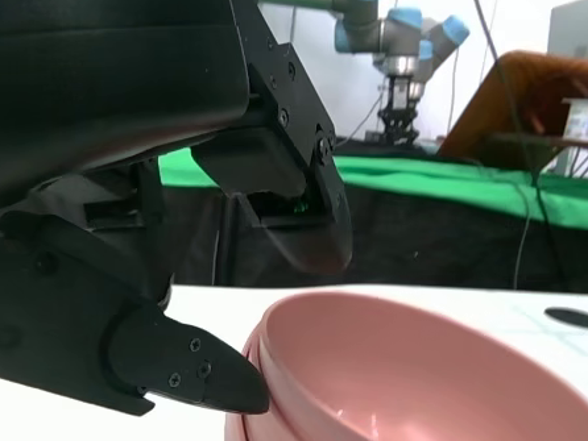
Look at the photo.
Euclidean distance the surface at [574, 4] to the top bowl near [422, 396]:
1592 millimeters
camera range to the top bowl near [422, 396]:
219 millimeters
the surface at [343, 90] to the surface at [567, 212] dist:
1307 millimeters
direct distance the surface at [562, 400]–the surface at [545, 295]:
474 millimeters
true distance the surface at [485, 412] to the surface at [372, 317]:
58 millimeters
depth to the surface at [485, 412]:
203 millimeters
